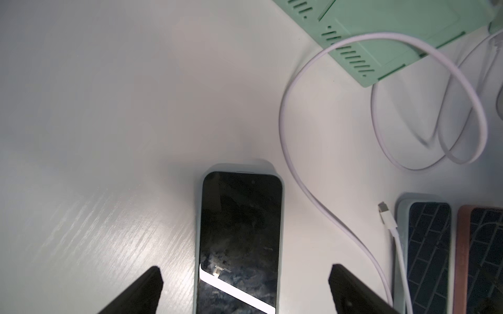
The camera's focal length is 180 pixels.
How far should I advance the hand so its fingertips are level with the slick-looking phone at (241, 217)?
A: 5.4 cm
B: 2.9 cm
A
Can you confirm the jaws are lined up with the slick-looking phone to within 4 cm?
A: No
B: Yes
B
